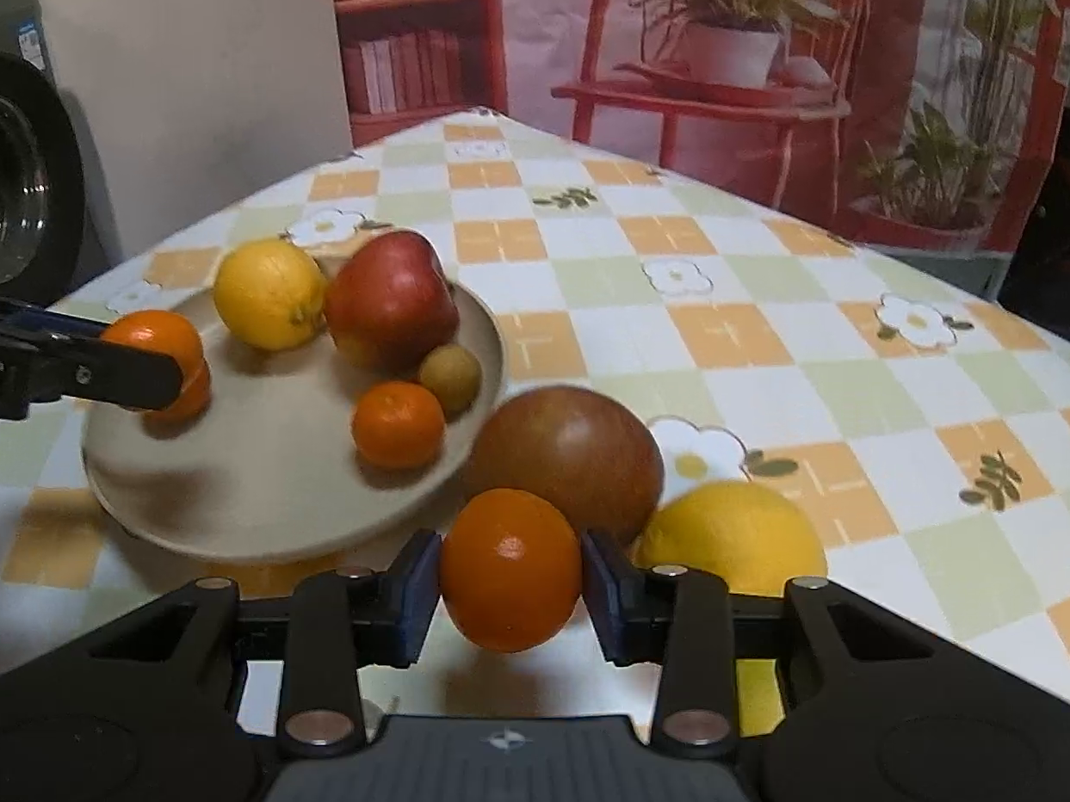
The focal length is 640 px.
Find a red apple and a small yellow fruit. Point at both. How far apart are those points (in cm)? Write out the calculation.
Red apple: at (388, 305), depth ≈ 25.7 cm
Small yellow fruit: at (450, 371), depth ≈ 26.2 cm
Gap across the image ≈ 3.7 cm
Depth gap = 26.2 - 25.7 = 0.5 cm
Straight-line distance = sqrt(gap across the image^2 + depth gap^2) = sqrt(3.7^2 + 0.5^2) = 3.7 cm
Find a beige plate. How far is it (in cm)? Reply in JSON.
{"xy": [263, 476], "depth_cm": 24.9}
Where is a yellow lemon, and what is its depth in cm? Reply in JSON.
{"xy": [269, 285], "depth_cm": 27.7}
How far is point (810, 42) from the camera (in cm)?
73.6
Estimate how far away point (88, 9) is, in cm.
85.1
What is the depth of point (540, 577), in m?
0.125
